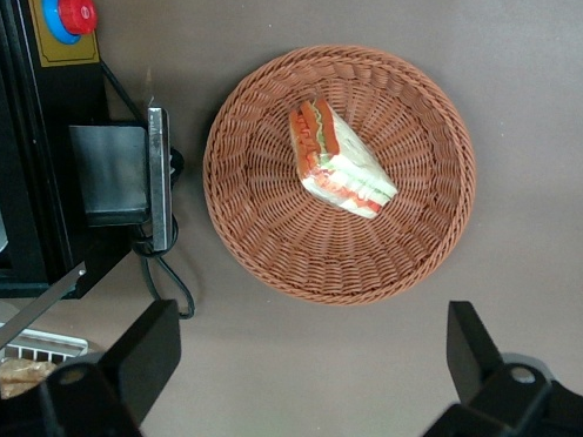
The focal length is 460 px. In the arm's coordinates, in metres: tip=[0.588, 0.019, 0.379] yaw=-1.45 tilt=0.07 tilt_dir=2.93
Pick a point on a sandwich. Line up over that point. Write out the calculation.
Sandwich: pixel (339, 159)
Going straight down, the gripper lands at: (341, 156)
Gap right in the picture ≈ -0.002 m
Gap up in the picture ≈ -0.002 m
Picture right, in the arm's axes = (cos(yaw), sin(yaw)) = (cos(-1.45), sin(-1.45)) = (0.121, -0.993)
Picture up, in the arm's axes = (-sin(yaw), cos(yaw)) = (0.993, 0.121)
Move = gap right · picture right + gap up · picture up = -0.002 · (0.121, -0.993) + (-0.002) · (0.993, 0.121) = (-0.002, 0.002) m
Target = tip + move = (0.588, 0.019) + (-0.002, 0.002) = (0.586, 0.021) m
Distance to move = √((-0.002)² + 0.002²) = 0.003 m
Lined up before moving (within 0.02 m)? 0.003 < 0.02, so yes
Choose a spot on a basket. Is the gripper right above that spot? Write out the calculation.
Basket: pixel (236, 227)
Going straight down, the gripper lands at: (341, 156)
Gap right in the picture ≈ -0.126 m
Gap up in the picture ≈ -0.104 m
Picture right, in the arm's axes = (cos(yaw), sin(yaw)) = (cos(-1.45), sin(-1.45)) = (0.121, -0.993)
Picture up, in the arm's axes = (-sin(yaw), cos(yaw)) = (0.993, 0.121)
Move = gap right · picture right + gap up · picture up = -0.126 · (0.121, -0.993) + (-0.104) · (0.993, 0.121) = (-0.119, 0.113) m
Target = tip + move = (0.588, 0.019) + (-0.119, 0.113) = (0.469, 0.132) m
Distance to move = √((-0.119)² + 0.113²) = 0.164 m
Lined up (within 0.02 m)? 0.164 ≥ 0.02, so no
